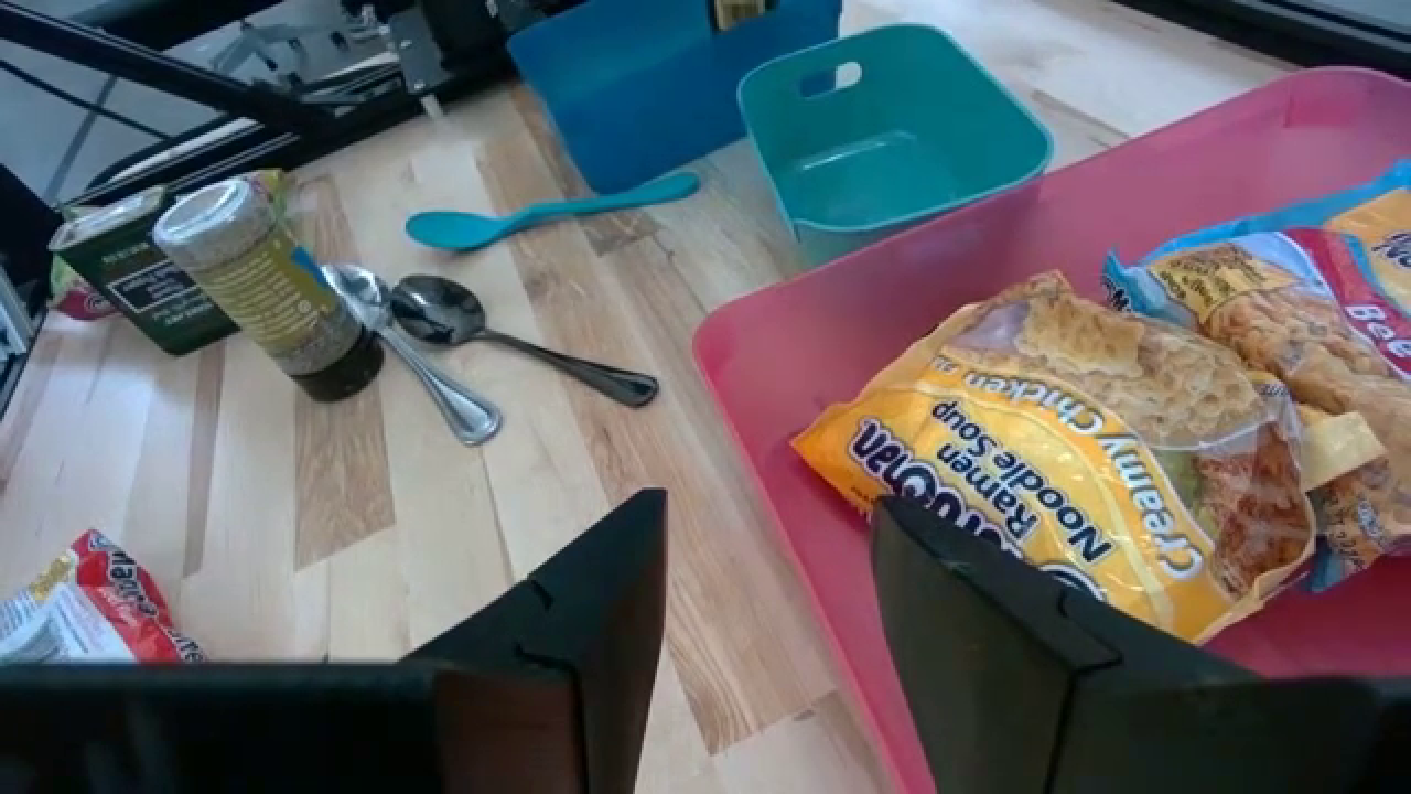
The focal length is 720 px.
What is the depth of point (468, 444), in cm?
32.7
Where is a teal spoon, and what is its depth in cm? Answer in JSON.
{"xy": [444, 230], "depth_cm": 43.5}
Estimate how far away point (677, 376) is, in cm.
32.4
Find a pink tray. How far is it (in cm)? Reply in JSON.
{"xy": [1301, 140], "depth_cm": 26.6}
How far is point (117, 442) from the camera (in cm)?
39.1
